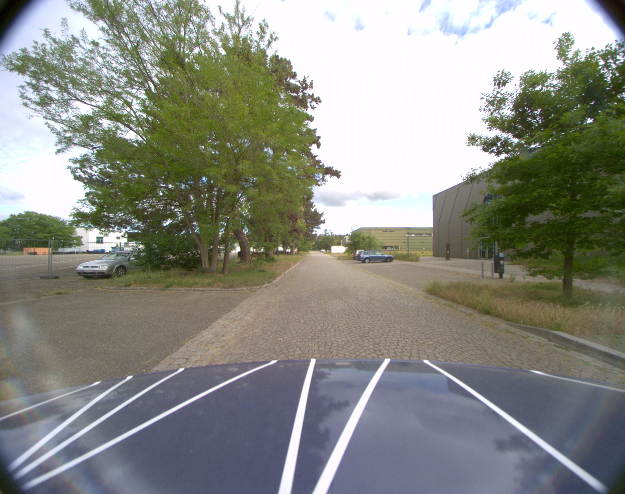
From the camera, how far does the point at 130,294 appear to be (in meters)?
8.37

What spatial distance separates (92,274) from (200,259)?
15.5 feet

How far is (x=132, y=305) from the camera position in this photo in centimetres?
670

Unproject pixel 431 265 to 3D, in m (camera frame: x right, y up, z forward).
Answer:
(11.28, -1.58, 21.00)

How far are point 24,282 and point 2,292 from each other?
3.43 meters

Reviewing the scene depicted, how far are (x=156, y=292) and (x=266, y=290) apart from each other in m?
4.12

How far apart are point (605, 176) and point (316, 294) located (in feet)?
27.0

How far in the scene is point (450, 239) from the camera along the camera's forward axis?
101 ft

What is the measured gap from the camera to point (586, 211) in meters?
4.77

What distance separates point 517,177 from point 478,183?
32.0 inches

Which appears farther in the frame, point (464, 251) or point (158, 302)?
point (464, 251)

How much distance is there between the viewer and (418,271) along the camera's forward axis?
16.9 meters

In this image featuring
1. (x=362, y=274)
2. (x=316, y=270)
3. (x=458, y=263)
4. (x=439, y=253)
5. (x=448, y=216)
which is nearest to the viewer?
(x=362, y=274)

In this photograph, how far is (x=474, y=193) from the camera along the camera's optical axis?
86.0ft

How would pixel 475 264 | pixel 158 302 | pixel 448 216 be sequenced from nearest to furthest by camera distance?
pixel 158 302 → pixel 475 264 → pixel 448 216

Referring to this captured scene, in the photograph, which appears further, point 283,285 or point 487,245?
point 283,285

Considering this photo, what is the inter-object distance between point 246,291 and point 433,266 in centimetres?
1785

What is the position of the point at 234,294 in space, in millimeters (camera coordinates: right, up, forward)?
(-3052, -1731, 8467)

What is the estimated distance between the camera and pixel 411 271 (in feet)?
57.6

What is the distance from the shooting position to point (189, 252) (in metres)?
11.0

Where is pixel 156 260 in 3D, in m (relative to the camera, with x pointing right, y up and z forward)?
(-8.65, -0.60, 12.10)

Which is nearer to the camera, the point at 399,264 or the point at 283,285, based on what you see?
the point at 283,285

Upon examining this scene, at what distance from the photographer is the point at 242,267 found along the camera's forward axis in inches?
635
